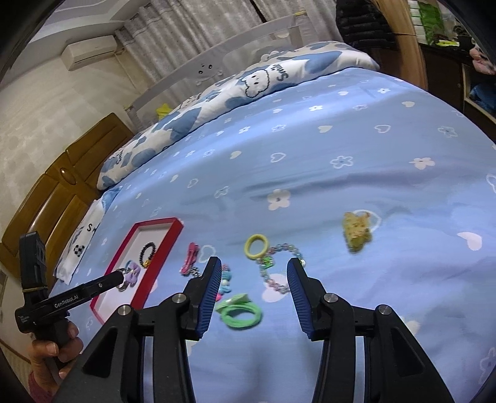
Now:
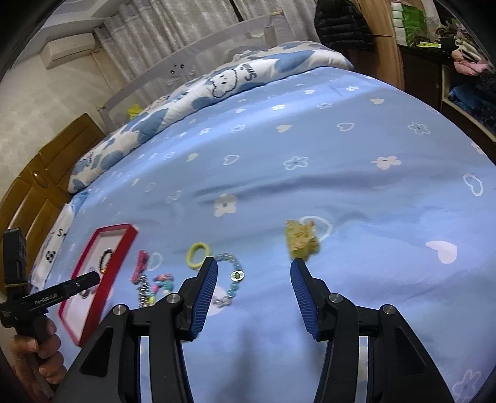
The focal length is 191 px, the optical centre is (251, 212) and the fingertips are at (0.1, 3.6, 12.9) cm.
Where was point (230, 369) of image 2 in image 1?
[283, 358]
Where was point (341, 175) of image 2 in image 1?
[384, 174]
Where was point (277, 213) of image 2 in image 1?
[331, 207]
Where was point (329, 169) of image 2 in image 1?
[374, 168]
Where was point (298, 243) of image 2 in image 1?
[357, 232]
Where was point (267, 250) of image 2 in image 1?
[324, 240]
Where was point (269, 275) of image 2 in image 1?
[328, 262]
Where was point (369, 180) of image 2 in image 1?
[409, 179]
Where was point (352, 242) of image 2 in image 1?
[399, 232]
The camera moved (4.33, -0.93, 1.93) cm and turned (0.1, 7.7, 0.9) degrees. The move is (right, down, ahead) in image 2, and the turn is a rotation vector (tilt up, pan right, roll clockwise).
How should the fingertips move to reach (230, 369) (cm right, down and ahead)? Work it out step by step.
Match in image 1: (283, 358)
Lens distortion: too large to triangulate
Depth ~ 13.1 cm
Right of the camera ~ -2.0 cm
Down from the camera ~ 14.5 cm
From the fingertips = (right, down, depth) - fingertips = (-2.0, 14.5, 13.1) - (0.1, 3.6, 12.9) = (-2.1, 10.9, 0.2) cm
Is that point where the fingertips would close? no
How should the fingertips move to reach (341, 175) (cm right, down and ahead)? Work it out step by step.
Match in image 1: (384, 174)
Lens distortion: too large to triangulate
Depth ~ 23.7 cm
Right of the camera ~ 12.2 cm
Down from the camera ~ -5.0 cm
From the fingertips = (right, down, depth) - fingertips = (12.2, -5.0, 23.7) - (0.1, 3.6, 12.9) = (12.1, -8.6, 10.8) cm
Is that point where the fingertips would close? no
